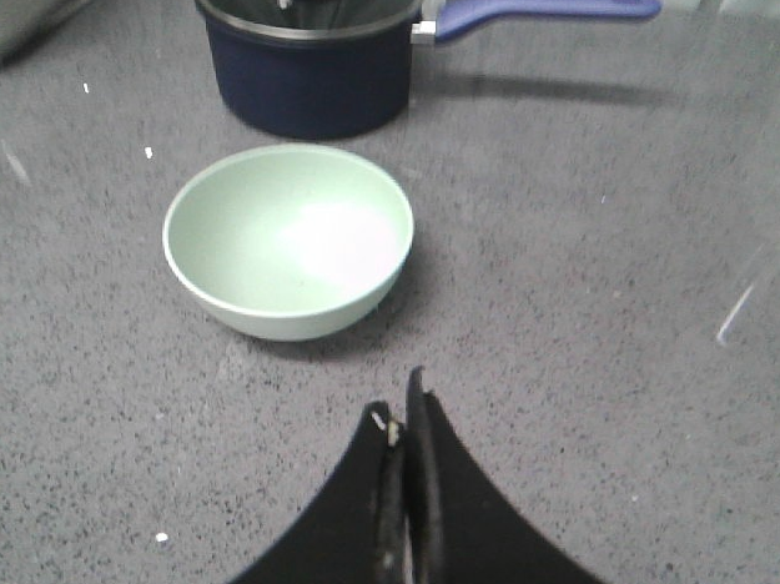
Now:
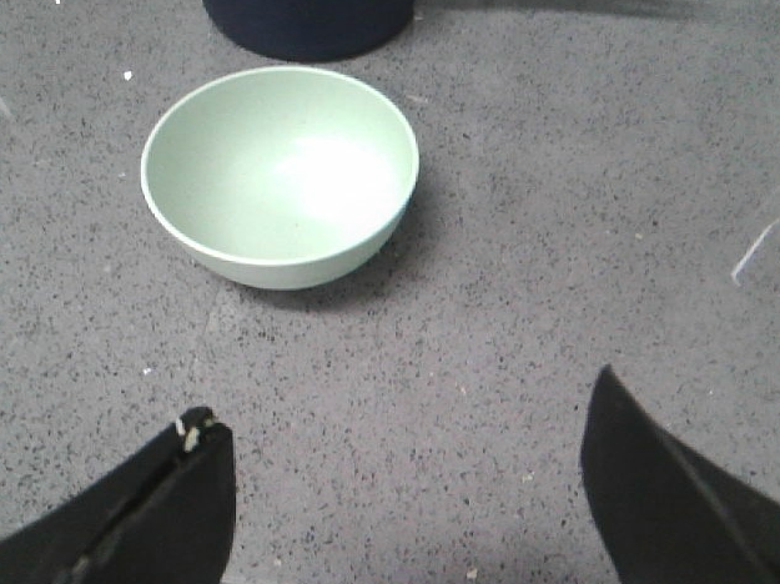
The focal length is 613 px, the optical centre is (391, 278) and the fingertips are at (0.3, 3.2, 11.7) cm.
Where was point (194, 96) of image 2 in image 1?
[212, 170]
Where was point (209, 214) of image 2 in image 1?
[222, 273]
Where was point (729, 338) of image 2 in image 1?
[703, 387]
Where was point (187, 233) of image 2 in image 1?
[203, 289]
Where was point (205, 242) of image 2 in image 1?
[219, 297]
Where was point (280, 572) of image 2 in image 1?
out of view
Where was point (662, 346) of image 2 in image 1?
[640, 394]
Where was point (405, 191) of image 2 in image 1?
[402, 253]
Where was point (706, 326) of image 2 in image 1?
[682, 375]
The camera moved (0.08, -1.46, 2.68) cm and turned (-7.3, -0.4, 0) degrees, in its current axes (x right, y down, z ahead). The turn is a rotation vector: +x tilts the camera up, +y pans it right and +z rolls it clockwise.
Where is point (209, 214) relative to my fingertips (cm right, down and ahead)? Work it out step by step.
In image 1: (222, 273)
Lens distortion: small
Without the rotation = (222, 273) rotated by (7.3, 0.4, 0) degrees = (225, 194)
Disparity in y = 194 − 214 = -20 px
Pixels from centre = 194 − 278 = -84 px
Depth = (focal length × move down − pixels from centre × move ahead) ÷ disparity = (613 × (-1.46) − (-84) × 2.68) ÷ (-20) = (-894.98 − (-225.12)) ÷ (-20) = -669.86 ÷ (-20) = 33.5 cm
Right of the camera = (x − centre x) × depth ÷ focal length = (209 − 391) × 33.5 ÷ 613 = -9.9 cm
Down from the camera = (y − centre y) × depth ÷ focal length = (214 − 278) × 33.5 ÷ 613 = -3.5 cm
From the fingertips = (right, down, depth) − fingertips = (-9.9, -3.5, 33.5) − (0.3, 3.2, 11.7) = (-10.2, -6.7, 21.8) cm
Between the fingers? no
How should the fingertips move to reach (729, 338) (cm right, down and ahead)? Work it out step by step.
In image 1: (703, 387)
Lens distortion: small
Without the rotation = (703, 387) rotated by (7.3, 0.4, 0) degrees = (704, 308)
Disparity in y = 308 − 338 = -30 px
Pixels from centre = 308 − 278 = 30 px
Depth = (focal length × move down − pixels from centre × move ahead) ÷ disparity = (613 × (-1.46) − 30 × 2.68) ÷ (-30) = (-894.98 − 80.4) ÷ (-30) = -975.38 ÷ (-30) = 32.5 cm
Right of the camera ≈ 17.7 cm
Down from the camera ≈ 3.1 cm
From the fingertips = (right, down, depth) − fingertips = (17.7, 3.1, 32.5) − (0.3, 3.2, 11.7) = (17.4, -0.1, 20.8) cm
Between the fingers? no
